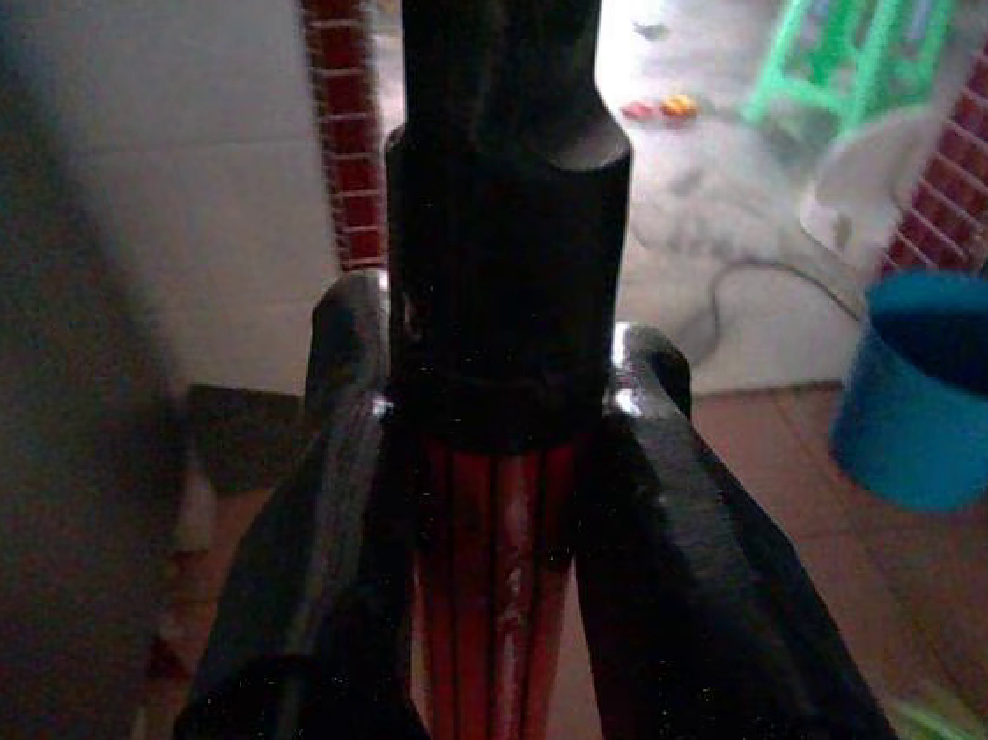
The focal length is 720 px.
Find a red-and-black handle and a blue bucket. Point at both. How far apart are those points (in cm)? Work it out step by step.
Red-and-black handle: at (490, 596), depth ≈ 8.8 cm
Blue bucket: at (927, 388), depth ≈ 85.2 cm
Gap across the image ≈ 57.6 cm
Depth gap = 85.2 − 8.8 = 76.4 cm
Distance = √(gap across the image² + depth gap²) = √(57.6² + 76.4²) = 95.7 cm
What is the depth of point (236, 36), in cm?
74.3
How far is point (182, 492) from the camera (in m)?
0.988
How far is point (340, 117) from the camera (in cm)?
80.0
